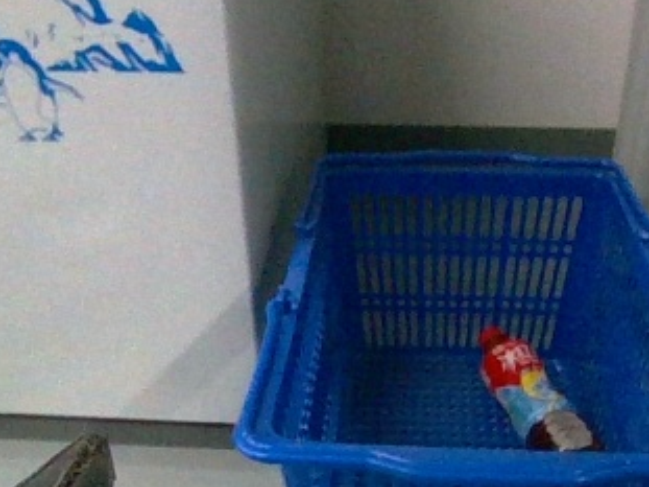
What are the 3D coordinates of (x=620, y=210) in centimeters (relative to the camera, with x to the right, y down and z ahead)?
(27.9, -3.1, 76.8)

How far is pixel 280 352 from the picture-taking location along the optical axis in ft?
2.04

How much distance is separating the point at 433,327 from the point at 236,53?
1.395ft

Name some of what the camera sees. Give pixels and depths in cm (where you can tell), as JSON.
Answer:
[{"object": "drink", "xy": [537, 393], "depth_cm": 80.9}, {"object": "blue mesh basket", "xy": [397, 452]}]

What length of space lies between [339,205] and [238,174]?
21.9cm

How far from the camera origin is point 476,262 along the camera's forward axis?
90.5cm

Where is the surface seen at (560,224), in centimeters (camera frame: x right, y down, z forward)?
(25.2, -2.0, 87.5)

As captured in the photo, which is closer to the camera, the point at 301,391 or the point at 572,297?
the point at 301,391

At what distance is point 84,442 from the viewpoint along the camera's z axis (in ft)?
0.32

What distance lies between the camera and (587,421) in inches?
32.65

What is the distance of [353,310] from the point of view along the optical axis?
2.981 feet

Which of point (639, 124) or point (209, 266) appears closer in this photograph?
point (209, 266)

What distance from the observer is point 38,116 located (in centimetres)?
65.9

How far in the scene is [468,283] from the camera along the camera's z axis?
0.92m

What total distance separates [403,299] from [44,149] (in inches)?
16.84

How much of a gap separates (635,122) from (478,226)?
0.25 meters

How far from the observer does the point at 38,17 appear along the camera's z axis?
621 millimetres
